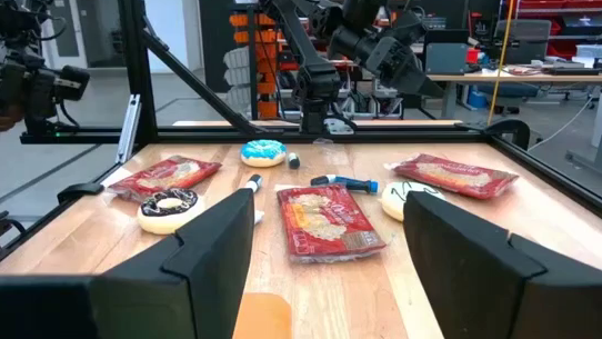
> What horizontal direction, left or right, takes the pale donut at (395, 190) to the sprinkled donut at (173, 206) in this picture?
left
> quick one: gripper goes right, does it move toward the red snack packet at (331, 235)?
yes
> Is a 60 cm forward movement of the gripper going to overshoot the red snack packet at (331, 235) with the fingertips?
yes
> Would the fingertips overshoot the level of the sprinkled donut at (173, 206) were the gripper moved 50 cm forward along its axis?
yes
